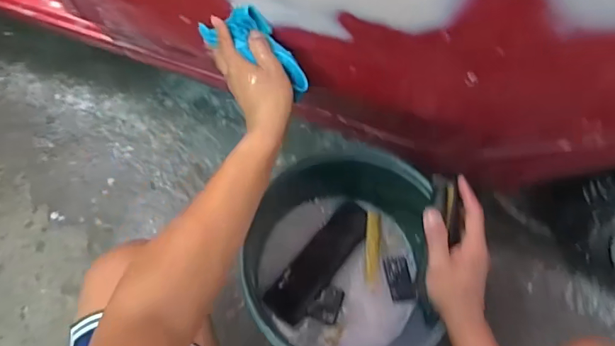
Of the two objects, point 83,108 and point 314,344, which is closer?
point 314,344

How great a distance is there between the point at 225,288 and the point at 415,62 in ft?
1.91

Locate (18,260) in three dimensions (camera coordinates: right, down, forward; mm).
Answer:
(-582, 176, 898)

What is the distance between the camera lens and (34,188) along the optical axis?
966mm

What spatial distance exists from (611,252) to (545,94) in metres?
0.47

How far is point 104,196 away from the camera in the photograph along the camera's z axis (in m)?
0.94

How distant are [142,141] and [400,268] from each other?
0.63 m

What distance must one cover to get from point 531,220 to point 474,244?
1.768ft

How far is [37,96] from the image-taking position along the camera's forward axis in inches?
41.18

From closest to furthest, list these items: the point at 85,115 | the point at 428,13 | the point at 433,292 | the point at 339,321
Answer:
the point at 428,13
the point at 433,292
the point at 339,321
the point at 85,115

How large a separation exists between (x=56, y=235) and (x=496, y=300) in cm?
96.6

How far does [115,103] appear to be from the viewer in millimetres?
1046

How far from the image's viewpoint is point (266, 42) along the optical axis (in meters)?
0.55

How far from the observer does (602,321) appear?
0.92 meters

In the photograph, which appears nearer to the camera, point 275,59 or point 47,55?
point 275,59

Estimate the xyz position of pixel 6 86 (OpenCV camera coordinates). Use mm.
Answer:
(-706, -204, 1048)

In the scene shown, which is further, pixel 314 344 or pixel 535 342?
pixel 535 342

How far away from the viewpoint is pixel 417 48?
0.51 m

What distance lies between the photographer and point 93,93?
1.05m

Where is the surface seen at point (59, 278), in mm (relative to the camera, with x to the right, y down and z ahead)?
(-490, 210, 884)

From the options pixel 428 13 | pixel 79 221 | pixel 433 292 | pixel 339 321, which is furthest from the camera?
pixel 79 221

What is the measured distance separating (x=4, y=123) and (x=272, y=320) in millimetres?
783

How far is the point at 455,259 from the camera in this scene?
534 millimetres
